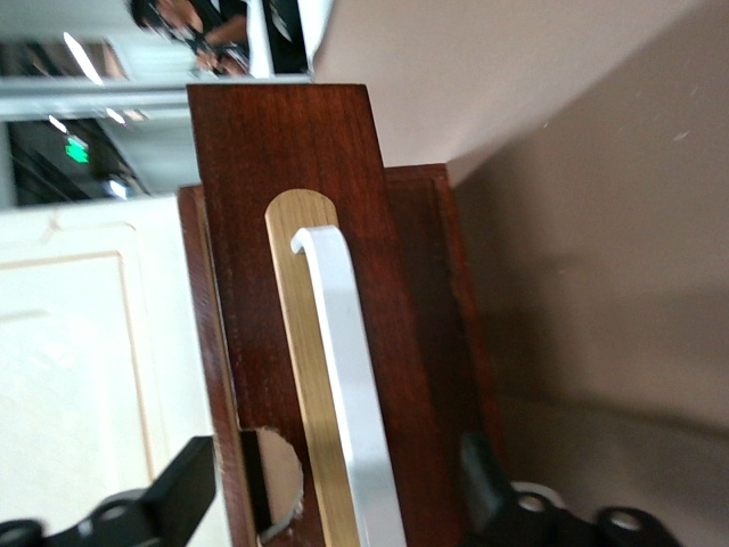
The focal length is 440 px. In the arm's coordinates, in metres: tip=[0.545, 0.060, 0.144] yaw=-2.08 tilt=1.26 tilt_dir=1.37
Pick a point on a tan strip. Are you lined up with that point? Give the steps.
Tan strip: at (299, 343)
Spot straight below the gripper: (334, 421)
Error right in the picture ≈ -0.013 m
Error up in the picture ≈ 0.027 m
Picture right, in the arm's axes = (cos(yaw), sin(yaw)) = (cos(-2.08), sin(-2.08)) = (-0.487, -0.873)
Picture up, in the arm's axes = (-sin(yaw), cos(yaw)) = (0.873, -0.487)
Move = error right × picture right + error up × picture up = -0.013 × (-0.487, -0.873) + 0.027 × (0.873, -0.487) = (0.030, -0.002) m
Goal = tip + move = (0.545, 0.060) + (0.030, -0.002) = (0.575, 0.058) m
Length of the move = √(0.030² + (-0.002)²) = 0.030 m
Lined up (within 0.02 m)? 0.030 ≥ 0.02, so no
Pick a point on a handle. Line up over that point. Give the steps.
Handle: at (354, 389)
Spot straight below the gripper: (334, 421)
Error right in the picture ≈ 0.018 m
Error up in the picture ≈ 0.028 m
Picture right, in the arm's axes = (cos(yaw), sin(yaw)) = (cos(-2.08), sin(-2.08)) = (-0.487, -0.873)
Picture up, in the arm's axes = (-sin(yaw), cos(yaw)) = (0.873, -0.487)
Move = error right × picture right + error up × picture up = 0.018 × (-0.487, -0.873) + 0.028 × (0.873, -0.487) = (0.016, -0.029) m
Goal = tip + move = (0.545, 0.060) + (0.016, -0.029) = (0.561, 0.031) m
Length of the move = √(0.016² + (-0.029)²) = 0.033 m
Lined up already (within 0.02 m)? 0.033 ≥ 0.02, so no
